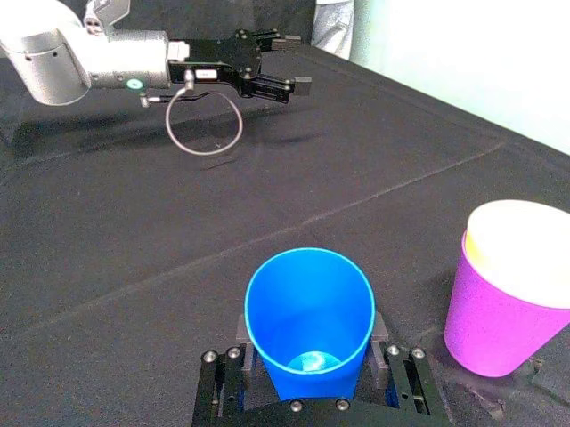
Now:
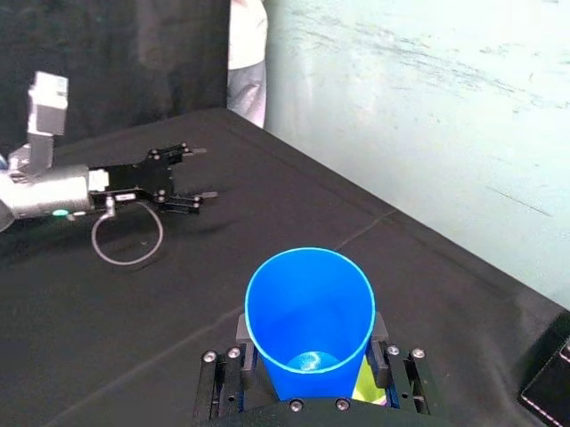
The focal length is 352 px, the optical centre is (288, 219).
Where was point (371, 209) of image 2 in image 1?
[490, 134]
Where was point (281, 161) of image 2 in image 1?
[375, 87]
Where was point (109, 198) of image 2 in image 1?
[188, 72]
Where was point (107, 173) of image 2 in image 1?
[188, 46]
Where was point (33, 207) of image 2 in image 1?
[107, 73]
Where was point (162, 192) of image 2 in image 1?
[248, 69]
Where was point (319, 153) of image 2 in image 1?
hidden
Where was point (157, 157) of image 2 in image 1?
[244, 36]
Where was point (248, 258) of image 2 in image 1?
[339, 167]
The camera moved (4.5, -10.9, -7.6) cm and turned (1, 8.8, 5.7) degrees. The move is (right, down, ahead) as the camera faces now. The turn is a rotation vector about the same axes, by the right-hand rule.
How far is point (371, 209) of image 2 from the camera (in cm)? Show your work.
Same point in image 1: (490, 134)
Lens distortion: small
With the camera's turn undone = (490, 134) rotated by (-1, -8.8, -5.7) degrees = (415, 130)
Shift in y = 130 - 209 = -79 px
Pixels from centre = 130 - 219 = -89 px
Depth = (focal length · move down - pixels from centre · move ahead) / shift = (352 · (-10.9) - (-89) · (-7.6)) / (-79) = (-3836.8 - 676.4) / (-79) = -4513.2 / (-79) = 57.1 cm
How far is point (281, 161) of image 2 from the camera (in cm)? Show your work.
Same point in image 1: (375, 87)
Lens distortion: small
With the camera's turn undone = (375, 87) rotated by (-1, -8.8, -5.7) degrees = (306, 92)
Shift in y = 92 - 161 = -69 px
Pixels from centre = 92 - 219 = -127 px
Depth = (focal length · move down - pixels from centre · move ahead) / shift = (352 · (-10.9) - (-127) · (-7.6)) / (-69) = (-3836.8 - 965.2) / (-69) = -4802 / (-69) = 69.6 cm
